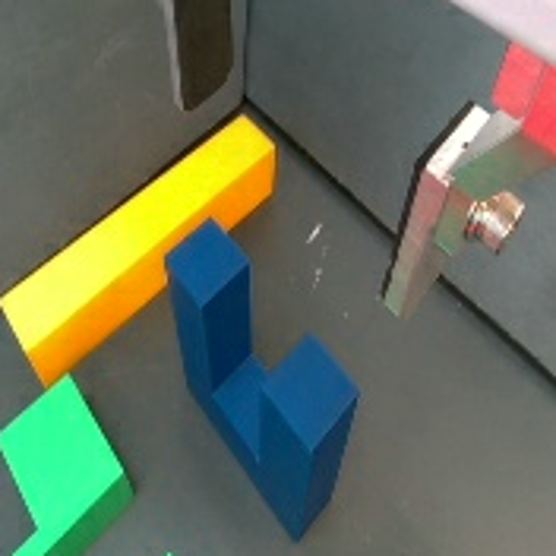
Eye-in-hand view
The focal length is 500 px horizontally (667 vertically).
camera-nearest of the surface at (399, 270) and the surface at (295, 282) = surface at (399, 270)
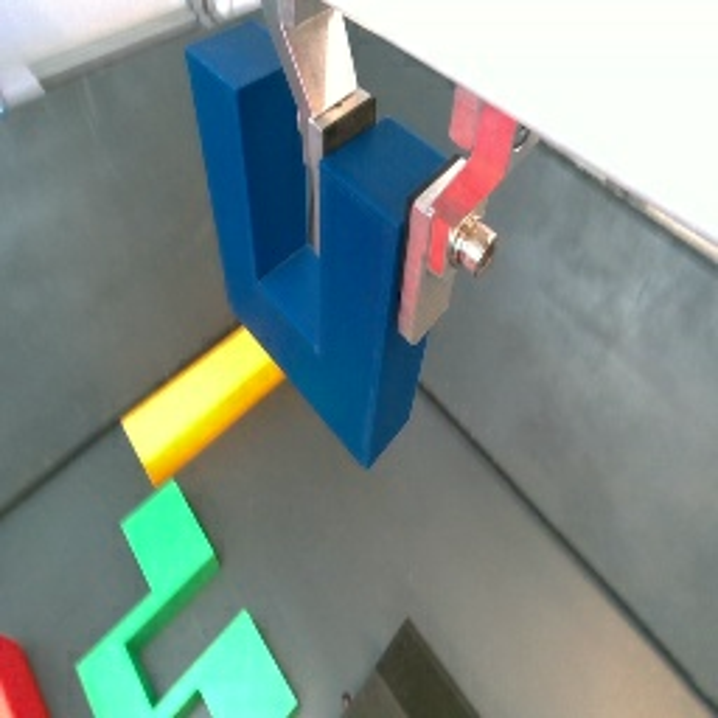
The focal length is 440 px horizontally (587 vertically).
camera-nearest of the surface at (517, 107) and the surface at (531, 579) = surface at (517, 107)
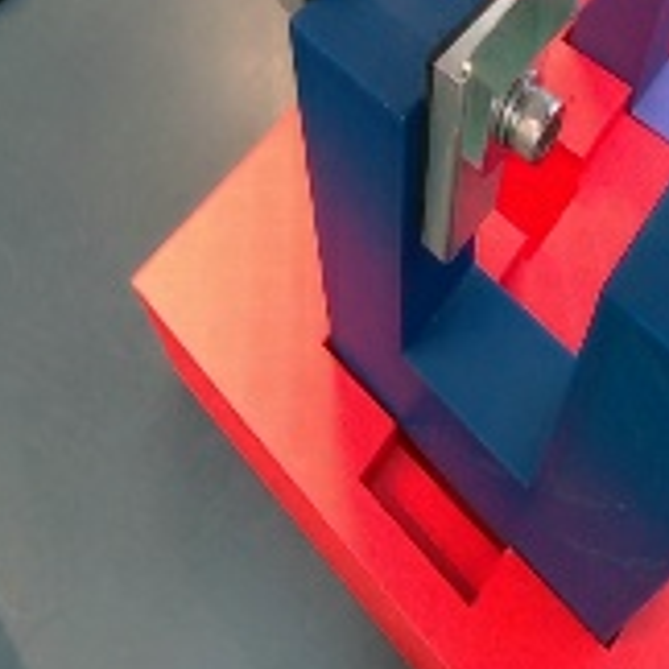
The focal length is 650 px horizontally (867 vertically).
camera-nearest of the surface at (518, 621) and the surface at (30, 200) = surface at (518, 621)
